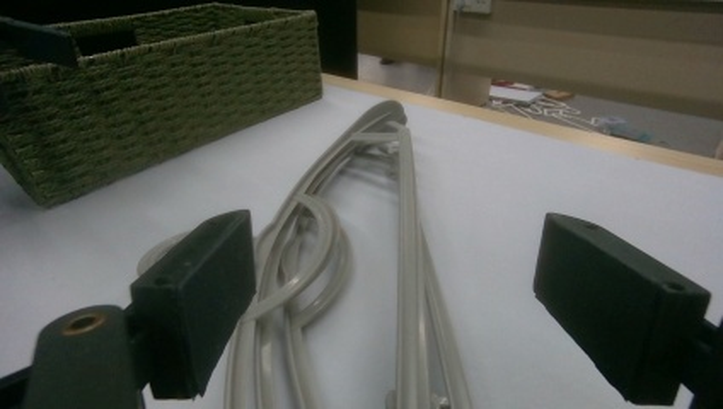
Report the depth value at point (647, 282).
Roughly 6.8 centimetres.
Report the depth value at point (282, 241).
Roughly 27.3 centimetres.
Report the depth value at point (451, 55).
Roughly 167.7 centimetres.
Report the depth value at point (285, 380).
Roughly 20.7 centimetres.
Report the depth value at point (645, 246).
Roughly 28.1 centimetres.
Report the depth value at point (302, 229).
Roughly 30.1 centimetres.
